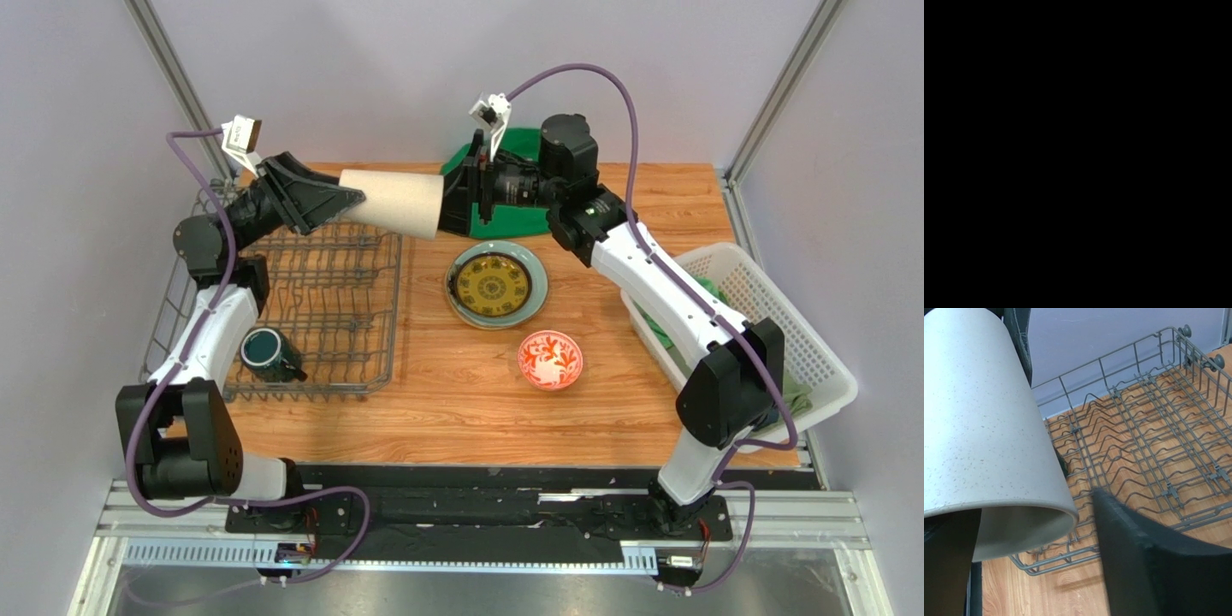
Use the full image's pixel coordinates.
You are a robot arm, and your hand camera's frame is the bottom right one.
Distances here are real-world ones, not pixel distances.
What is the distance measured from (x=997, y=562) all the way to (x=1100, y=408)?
42.6 centimetres

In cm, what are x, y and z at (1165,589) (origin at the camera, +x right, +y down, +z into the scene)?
(2.0, 2.9, 6.7)

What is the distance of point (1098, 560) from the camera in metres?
0.483

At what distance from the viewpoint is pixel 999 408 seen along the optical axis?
4.44 inches

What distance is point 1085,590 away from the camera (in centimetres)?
46.1

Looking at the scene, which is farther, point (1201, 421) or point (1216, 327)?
point (1216, 327)

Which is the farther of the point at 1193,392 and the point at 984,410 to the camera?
the point at 1193,392

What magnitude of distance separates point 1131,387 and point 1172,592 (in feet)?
2.237

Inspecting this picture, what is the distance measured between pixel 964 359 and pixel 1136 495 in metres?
0.453

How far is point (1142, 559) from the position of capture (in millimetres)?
80

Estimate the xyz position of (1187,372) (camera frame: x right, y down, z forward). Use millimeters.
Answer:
(246, -206, 672)

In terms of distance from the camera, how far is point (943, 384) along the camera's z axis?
11.4cm

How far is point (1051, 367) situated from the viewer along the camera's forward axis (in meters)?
0.677

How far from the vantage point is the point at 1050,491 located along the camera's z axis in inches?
3.92

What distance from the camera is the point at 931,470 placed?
0.283ft

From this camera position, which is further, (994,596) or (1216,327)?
(1216,327)

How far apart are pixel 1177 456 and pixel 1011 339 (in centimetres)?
44.9
